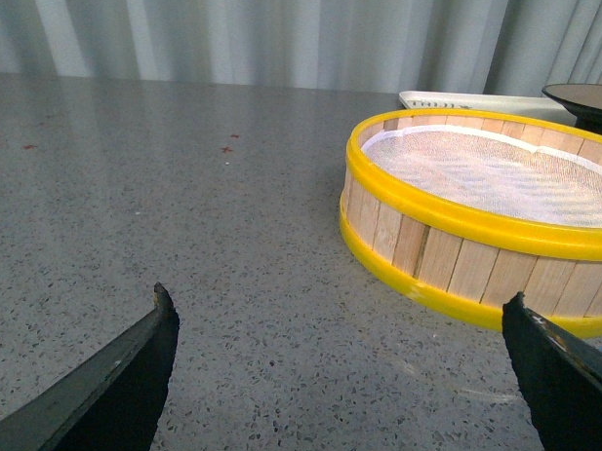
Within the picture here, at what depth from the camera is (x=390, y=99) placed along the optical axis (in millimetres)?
689

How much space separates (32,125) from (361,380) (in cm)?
51.4

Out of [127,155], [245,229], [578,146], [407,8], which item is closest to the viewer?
[245,229]

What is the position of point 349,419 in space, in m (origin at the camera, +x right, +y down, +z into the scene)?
(0.021, 0.082, 0.163)

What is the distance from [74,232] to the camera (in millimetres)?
280

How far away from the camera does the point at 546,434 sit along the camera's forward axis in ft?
0.274

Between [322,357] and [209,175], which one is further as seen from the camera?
[209,175]

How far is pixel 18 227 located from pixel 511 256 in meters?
0.325

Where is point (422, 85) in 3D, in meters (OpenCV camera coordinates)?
(0.232, -0.267, 0.742)

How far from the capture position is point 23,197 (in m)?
0.322

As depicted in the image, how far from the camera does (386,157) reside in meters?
0.339

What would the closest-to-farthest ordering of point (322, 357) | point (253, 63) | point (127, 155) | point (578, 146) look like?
point (322, 357), point (578, 146), point (127, 155), point (253, 63)

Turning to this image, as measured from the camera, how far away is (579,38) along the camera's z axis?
65.1cm

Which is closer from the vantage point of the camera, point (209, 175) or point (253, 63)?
point (209, 175)

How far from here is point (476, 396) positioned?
17.5 cm

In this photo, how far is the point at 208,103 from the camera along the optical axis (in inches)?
24.10

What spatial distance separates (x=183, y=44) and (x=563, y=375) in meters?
0.778

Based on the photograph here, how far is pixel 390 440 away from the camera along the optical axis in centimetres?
15.5

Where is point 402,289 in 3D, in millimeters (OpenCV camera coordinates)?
(61, 38, 231)

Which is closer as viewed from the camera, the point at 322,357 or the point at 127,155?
the point at 322,357

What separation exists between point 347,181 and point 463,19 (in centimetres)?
55.1

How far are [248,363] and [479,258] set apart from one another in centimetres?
12.7
